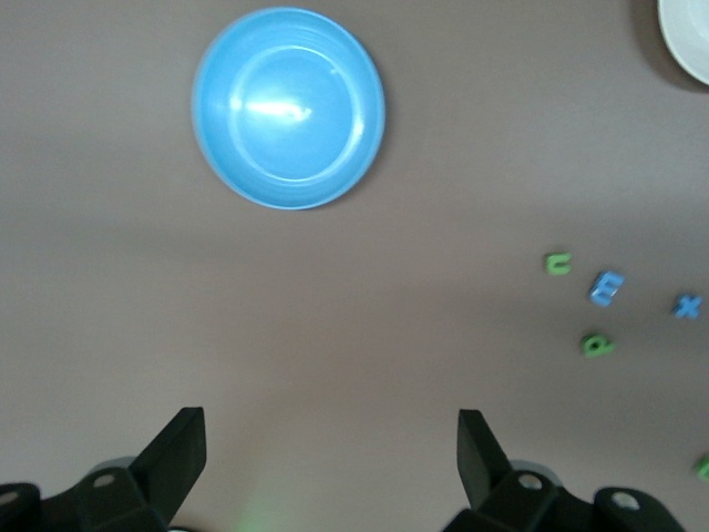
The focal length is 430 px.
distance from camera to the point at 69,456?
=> Estimated at 60.9 cm.
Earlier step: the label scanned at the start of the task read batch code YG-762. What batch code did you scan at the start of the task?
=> The batch code was YG-762.
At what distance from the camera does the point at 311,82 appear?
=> I'd say 45.5 cm.
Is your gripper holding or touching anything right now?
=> No, the gripper is open and isn't holding anything.
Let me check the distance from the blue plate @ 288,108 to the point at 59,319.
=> Roughly 40.3 cm.
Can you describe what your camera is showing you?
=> A pale surface holds a round blue plate, part of a white dish and some small green and blue letter-shaped pieces, with two black gripper fingers at the bottom edge.
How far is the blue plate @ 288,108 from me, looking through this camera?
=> Roughly 46.3 cm.
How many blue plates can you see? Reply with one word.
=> One
